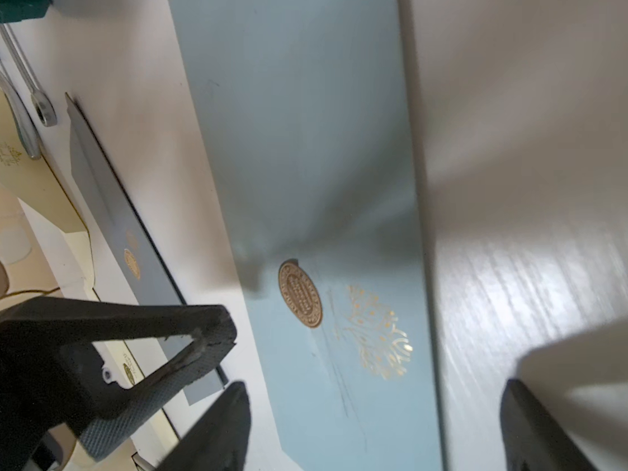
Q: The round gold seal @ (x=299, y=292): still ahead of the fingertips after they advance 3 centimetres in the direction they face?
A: yes
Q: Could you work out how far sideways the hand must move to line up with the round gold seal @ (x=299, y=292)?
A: left by 0.030 metres
